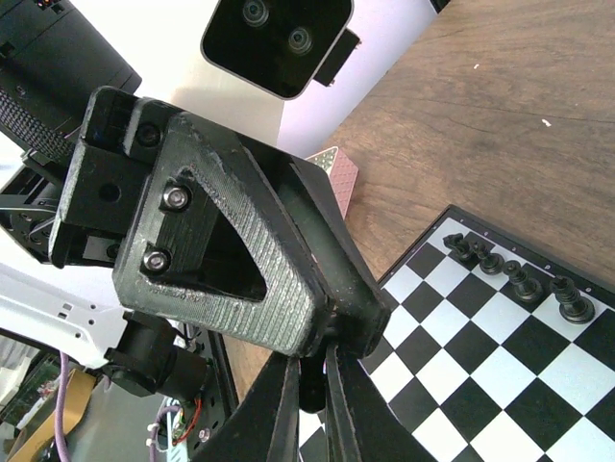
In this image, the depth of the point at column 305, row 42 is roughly 13.2 centimeters.
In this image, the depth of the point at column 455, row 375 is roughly 28.3 centimeters.
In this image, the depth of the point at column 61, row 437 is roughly 38.0 centimeters.
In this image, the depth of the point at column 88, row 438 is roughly 68.7 centimeters.
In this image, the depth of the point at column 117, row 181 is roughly 12.6 centimeters.
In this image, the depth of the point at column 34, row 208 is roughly 22.0 centimeters.
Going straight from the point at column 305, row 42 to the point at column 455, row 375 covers 25.8 centimeters.
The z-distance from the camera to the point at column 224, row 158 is 10.4 centimeters.
